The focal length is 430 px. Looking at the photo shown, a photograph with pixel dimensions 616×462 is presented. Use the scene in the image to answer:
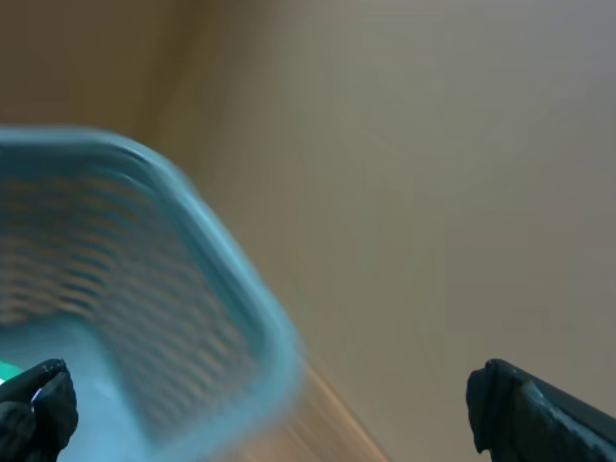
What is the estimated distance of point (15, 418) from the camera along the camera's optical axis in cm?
7.1

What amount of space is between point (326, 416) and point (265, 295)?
38.7 centimetres

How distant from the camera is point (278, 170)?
665 millimetres

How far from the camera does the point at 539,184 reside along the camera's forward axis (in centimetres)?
46.2

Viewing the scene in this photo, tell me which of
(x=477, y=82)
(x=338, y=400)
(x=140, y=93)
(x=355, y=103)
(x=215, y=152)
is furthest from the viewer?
(x=215, y=152)

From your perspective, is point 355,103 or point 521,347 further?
point 355,103

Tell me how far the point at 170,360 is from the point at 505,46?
471mm

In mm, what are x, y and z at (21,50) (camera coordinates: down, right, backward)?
(-210, -333, -467)

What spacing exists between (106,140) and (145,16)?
0.831 feet

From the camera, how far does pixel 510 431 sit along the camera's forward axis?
87 mm

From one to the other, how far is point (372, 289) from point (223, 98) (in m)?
0.40

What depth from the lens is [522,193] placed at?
1.554ft

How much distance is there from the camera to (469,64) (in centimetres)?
47.9

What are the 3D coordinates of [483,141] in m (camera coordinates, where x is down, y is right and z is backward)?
(-0.100, 0.195, -0.486)

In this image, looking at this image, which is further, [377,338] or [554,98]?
[377,338]

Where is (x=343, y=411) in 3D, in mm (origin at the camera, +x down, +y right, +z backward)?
(288, 56, -676)

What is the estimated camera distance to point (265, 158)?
0.68 meters

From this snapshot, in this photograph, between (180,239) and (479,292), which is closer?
(180,239)

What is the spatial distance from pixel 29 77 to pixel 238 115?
11.85 inches

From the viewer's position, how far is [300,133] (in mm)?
628

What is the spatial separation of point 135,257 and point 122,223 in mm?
37

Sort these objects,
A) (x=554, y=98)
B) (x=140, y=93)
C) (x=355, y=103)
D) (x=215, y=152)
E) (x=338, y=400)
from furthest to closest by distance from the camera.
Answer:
1. (x=215, y=152)
2. (x=338, y=400)
3. (x=140, y=93)
4. (x=355, y=103)
5. (x=554, y=98)

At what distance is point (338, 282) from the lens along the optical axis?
0.64 metres
